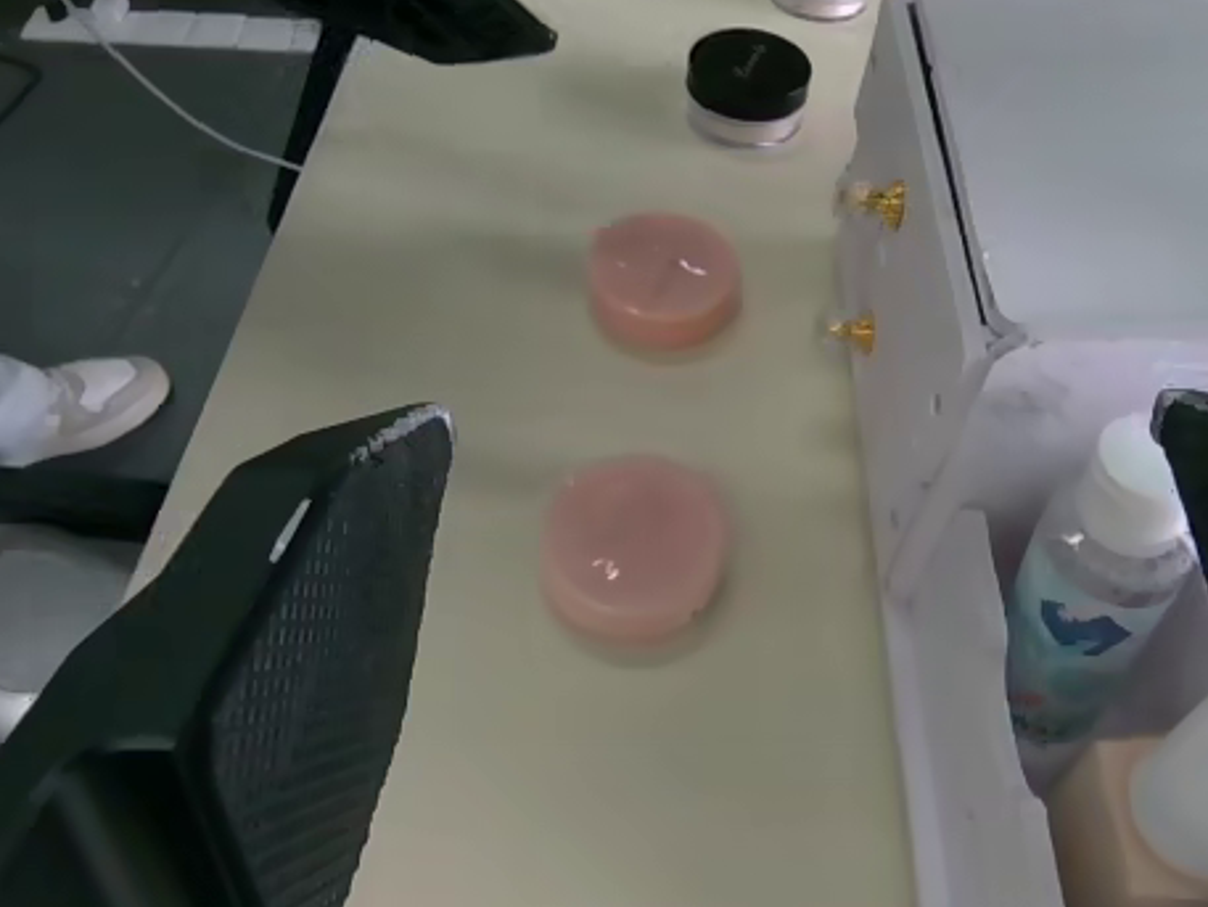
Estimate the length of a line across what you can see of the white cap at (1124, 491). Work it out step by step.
Actual span ~ 2.7 cm
Edges: (1105, 425), (1144, 557)
Span in the image = sqrt((1144 - 1105)**2 + (557 - 425)**2) = 138 px
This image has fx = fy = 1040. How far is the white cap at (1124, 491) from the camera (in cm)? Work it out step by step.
Depth = focal length * actual span / span in the image = 1040 * 2.7 / 138 = 20.3 cm
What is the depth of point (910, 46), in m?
0.288
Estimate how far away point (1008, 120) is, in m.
0.262
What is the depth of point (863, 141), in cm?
33.1
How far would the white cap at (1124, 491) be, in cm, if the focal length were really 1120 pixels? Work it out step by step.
Depth = focal length * actual span / span in the image = 1120 * 2.7 / 138 = 21.9 cm
